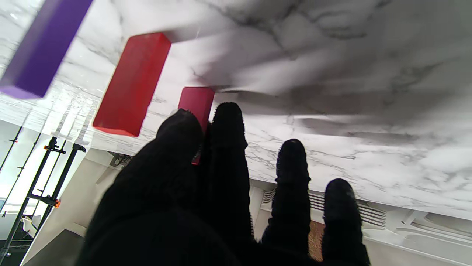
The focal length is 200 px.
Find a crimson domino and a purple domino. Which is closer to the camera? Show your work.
Crimson domino: pixel (197, 101), depth ≈ 11.4 cm
Purple domino: pixel (40, 48), depth ≈ 5.1 cm
Depths: 5.1 < 11.4
Closer to the camera: purple domino
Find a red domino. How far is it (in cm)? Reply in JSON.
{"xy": [132, 83], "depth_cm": 7.4}
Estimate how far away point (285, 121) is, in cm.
13.3
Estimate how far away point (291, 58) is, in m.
0.08
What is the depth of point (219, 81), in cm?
10.6
